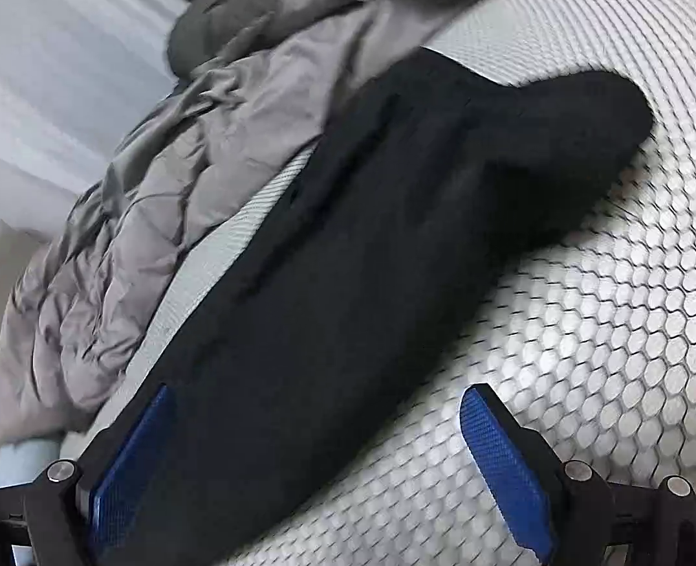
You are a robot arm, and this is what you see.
How far from the camera would you say the grey duvet near x=184, y=201 is? Give it in centimetres. Number only. Write NOT_FOUND for anything that's not in the picture.
63.0
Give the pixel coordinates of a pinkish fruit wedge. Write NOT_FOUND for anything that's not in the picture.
NOT_FOUND
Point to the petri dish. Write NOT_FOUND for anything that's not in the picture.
NOT_FOUND
